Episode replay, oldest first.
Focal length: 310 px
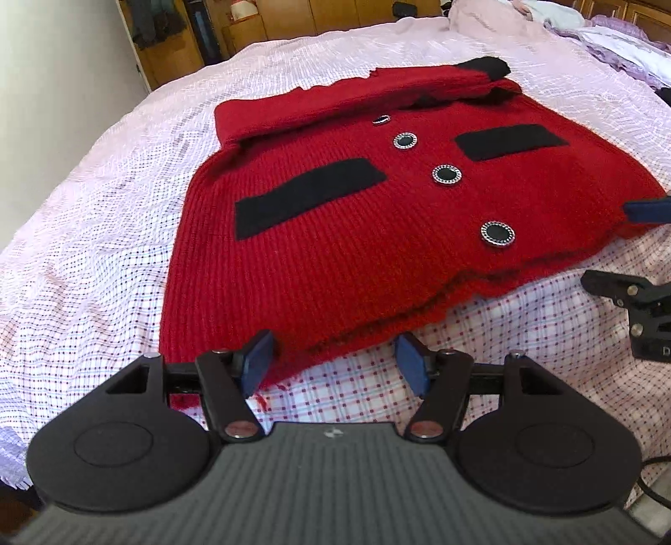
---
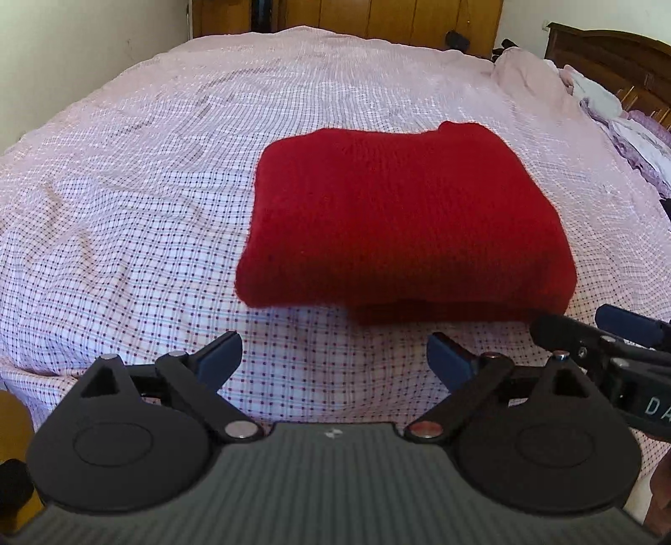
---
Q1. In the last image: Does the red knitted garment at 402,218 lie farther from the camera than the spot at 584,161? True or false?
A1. false

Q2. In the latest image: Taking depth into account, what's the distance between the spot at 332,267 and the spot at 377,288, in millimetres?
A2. Taking depth into account, the spot at 332,267 and the spot at 377,288 are 27 millimetres apart.

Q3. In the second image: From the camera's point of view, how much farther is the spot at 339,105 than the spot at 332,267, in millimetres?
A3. The additional distance from the camera to the spot at 339,105, beyond the spot at 332,267, is 328 millimetres.

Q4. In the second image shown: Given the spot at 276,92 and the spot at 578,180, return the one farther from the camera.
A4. Checking the spot at 276,92 against the spot at 578,180, the farther from the camera turns out to be the spot at 276,92.

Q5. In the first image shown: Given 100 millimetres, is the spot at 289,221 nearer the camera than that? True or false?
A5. false

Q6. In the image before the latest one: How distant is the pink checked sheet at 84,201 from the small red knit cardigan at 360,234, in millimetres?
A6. A string stretched from the small red knit cardigan at 360,234 to the pink checked sheet at 84,201 would measure 473 millimetres.

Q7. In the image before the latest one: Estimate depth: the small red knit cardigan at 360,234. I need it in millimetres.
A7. From where the picture was taken, the small red knit cardigan at 360,234 is about 193 millimetres away.

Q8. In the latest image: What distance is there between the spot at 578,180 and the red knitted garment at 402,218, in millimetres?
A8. As the crow flies, the spot at 578,180 to the red knitted garment at 402,218 is 471 millimetres.

